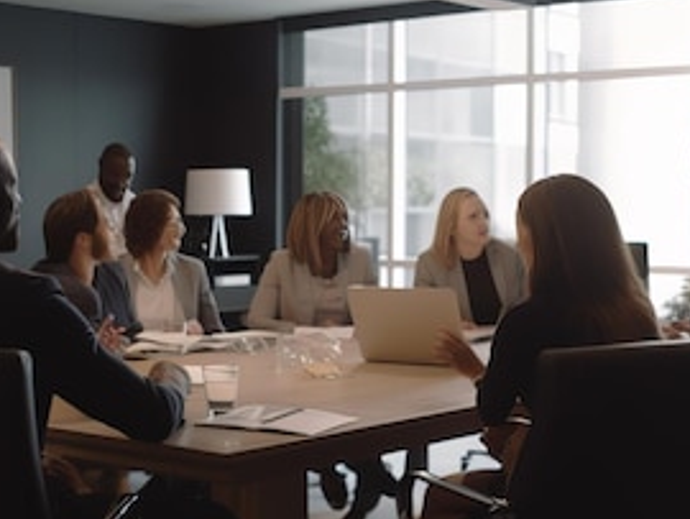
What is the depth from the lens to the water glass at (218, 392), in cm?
327.3
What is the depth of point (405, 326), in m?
4.141
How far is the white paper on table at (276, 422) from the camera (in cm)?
310.7
